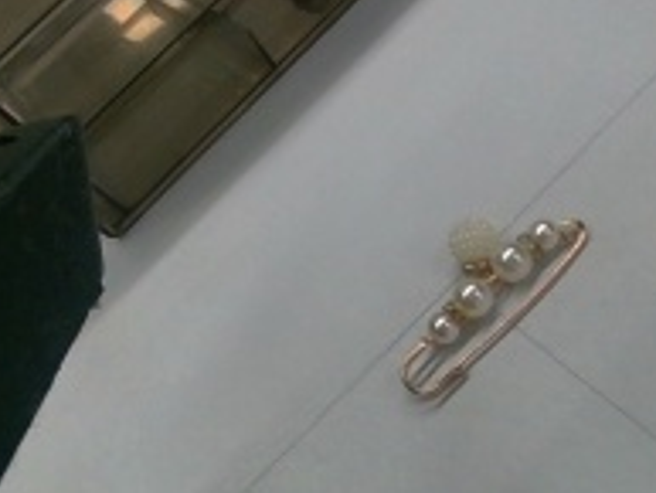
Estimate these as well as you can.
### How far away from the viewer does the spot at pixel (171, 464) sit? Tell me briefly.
Estimated at 0.193 meters.

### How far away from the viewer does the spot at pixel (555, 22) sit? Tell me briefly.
Estimated at 0.213 meters.

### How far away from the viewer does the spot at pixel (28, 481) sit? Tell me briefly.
Estimated at 0.211 meters.

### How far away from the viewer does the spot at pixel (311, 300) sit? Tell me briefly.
Estimated at 0.200 meters.

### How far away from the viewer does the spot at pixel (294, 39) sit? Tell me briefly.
Estimated at 0.252 meters.

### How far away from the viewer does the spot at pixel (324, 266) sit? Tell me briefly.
Estimated at 0.204 meters.

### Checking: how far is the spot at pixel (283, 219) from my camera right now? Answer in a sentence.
The depth is 0.221 meters.

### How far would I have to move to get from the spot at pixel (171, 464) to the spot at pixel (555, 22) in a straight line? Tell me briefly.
Around 0.164 meters, point to point.

